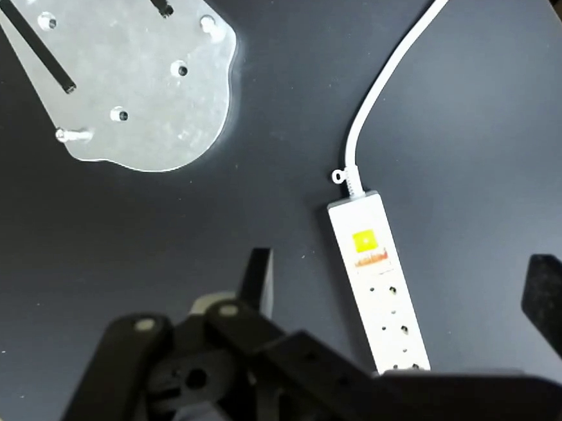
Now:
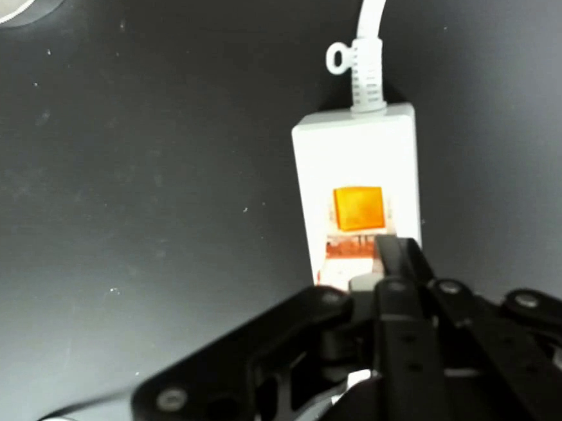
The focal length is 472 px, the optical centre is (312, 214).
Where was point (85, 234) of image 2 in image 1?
[202, 285]
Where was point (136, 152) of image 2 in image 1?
[240, 230]
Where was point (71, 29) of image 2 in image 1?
[207, 168]
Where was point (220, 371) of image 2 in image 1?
on the gripper
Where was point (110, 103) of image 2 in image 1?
[227, 205]
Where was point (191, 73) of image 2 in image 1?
[276, 187]
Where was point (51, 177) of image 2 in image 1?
[183, 251]
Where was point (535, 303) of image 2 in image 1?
on the gripper
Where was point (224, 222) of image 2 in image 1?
[292, 265]
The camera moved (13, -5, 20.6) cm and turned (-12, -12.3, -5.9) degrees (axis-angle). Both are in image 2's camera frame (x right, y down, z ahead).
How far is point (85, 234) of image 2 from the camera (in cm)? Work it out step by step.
In image 1: (202, 285)
Lens distortion: small
With the camera's turn undone = (202, 285) rotated by (12, 12.3, 5.9) degrees = (304, 179)
Parallax in x = 304 - 85 = 219 px
Pixels from centre = 304 - 312 = -8 px
Depth = (focal length * move right - pixels from centre * move ahead) / parallax = (472 * 13 - (-8) * 20.6) / 219 = (6136 - (-164.8)) / 219 = 6300.8 / 219 = 28.8 cm
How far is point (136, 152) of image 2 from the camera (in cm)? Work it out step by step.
In image 1: (240, 230)
Lens distortion: small
With the camera's turn undone = (240, 230) rotated by (12, 12.3, 5.9) degrees = (346, 128)
Parallax in x = 346 - 136 = 210 px
Pixels from centre = 346 - 312 = 34 px
Depth = (focal length * move right - pixels from centre * move ahead) / parallax = (472 * 13 - 34 * 20.6) / 210 = (6136 - 700.4) / 210 = 5435.6 / 210 = 25.9 cm
